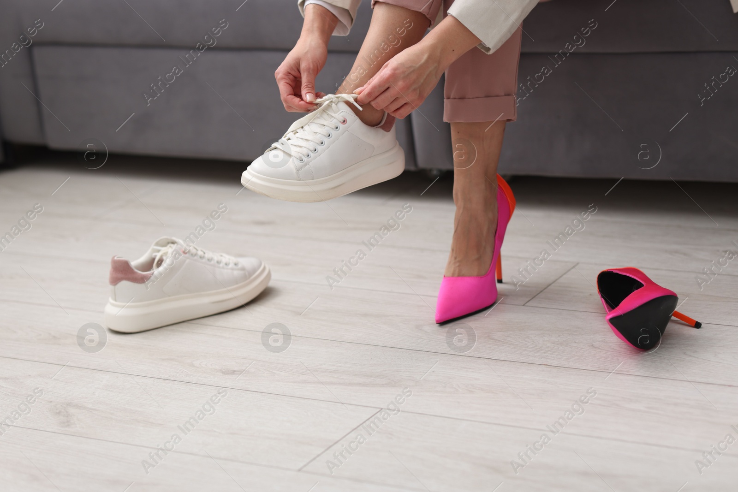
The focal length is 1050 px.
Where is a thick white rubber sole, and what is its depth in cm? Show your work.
Location: (183, 305)
Edge pixels: (105, 323), (269, 281)
Apparent size = √((269 - 105)² + (323 - 281)²) = 169 px
Actual size ≈ 26.5 cm
Depth = focal length · actual size / apparent size = 1050 · 26.5 / 169 = 164.6 cm
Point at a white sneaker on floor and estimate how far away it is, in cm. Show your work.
Location: (179, 286)
Edge pixels: (108, 301), (269, 270)
Apparent size = √((269 - 108)² + (301 - 270)²) = 164 px
Actual size ≈ 25.8 cm
Depth = focal length · actual size / apparent size = 1050 · 25.8 / 164 = 165.2 cm
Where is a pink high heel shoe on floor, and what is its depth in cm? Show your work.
Location: (477, 286)
Edge pixels: (450, 320), (514, 196)
Apparent size = √((514 - 450)² + (320 - 196)²) = 140 px
Actual size ≈ 21.5 cm
Depth = focal length · actual size / apparent size = 1050 · 21.5 / 140 = 161.2 cm
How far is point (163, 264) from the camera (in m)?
1.642
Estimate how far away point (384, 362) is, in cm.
150.9
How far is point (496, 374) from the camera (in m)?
1.460
